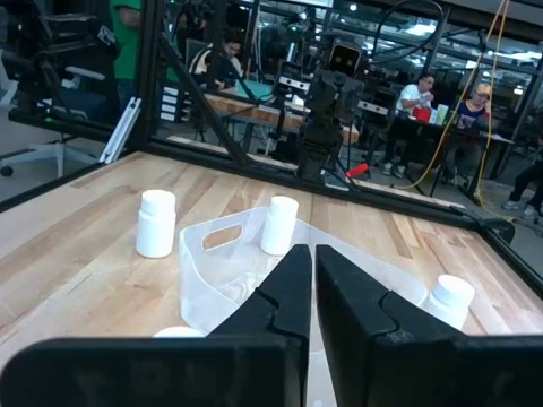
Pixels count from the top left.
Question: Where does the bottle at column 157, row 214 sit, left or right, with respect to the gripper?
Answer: Left

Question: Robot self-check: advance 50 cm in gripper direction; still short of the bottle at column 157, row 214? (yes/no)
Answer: No

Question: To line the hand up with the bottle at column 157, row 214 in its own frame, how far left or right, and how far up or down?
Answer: 15.1 cm left / 10.1 cm down

